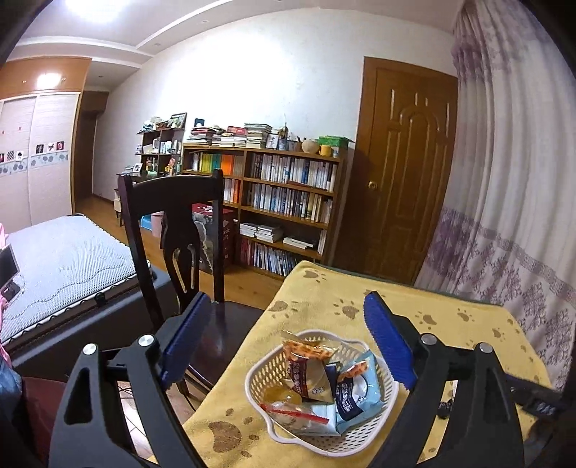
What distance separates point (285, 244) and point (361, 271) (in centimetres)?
71.9

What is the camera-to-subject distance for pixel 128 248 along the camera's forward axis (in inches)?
49.06

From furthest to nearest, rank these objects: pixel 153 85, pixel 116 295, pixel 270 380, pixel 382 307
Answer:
pixel 153 85, pixel 116 295, pixel 270 380, pixel 382 307

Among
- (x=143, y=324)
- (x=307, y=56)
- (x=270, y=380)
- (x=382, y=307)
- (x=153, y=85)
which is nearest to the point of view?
(x=382, y=307)

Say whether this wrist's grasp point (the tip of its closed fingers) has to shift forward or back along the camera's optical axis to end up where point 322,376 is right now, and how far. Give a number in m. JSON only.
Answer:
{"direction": "forward", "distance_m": 0.104}

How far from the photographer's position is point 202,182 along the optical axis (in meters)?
0.71

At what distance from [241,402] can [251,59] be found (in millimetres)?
2608

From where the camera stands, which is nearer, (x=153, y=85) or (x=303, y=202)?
(x=303, y=202)

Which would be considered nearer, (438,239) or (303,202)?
(438,239)

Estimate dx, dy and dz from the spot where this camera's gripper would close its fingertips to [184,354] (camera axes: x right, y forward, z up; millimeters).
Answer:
(-42, -54, -15)

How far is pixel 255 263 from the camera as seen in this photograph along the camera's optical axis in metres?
2.06

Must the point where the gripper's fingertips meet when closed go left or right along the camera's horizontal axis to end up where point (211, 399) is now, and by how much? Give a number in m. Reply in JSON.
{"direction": "left", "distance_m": 0.096}

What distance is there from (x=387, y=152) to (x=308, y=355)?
1752 millimetres

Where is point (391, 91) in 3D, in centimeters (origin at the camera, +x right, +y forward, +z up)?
(87.1, 140.0, 119.5)

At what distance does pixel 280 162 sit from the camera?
1.77 metres

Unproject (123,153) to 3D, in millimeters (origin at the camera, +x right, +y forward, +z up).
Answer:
(-2883, 2948, 1465)

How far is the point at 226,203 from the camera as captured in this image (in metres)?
2.01

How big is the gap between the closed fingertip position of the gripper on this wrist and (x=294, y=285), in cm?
39.9

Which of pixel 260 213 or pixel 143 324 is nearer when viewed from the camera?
pixel 143 324

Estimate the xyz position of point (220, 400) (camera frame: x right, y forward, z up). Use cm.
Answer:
(-8.5, 21.8, -21.3)

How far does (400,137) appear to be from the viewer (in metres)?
1.49

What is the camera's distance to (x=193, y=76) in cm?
209.3

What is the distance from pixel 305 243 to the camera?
1.89 meters

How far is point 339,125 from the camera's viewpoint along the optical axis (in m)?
1.66

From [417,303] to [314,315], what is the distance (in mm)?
315

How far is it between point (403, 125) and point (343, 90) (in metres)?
0.59

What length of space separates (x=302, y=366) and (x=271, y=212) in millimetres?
1693
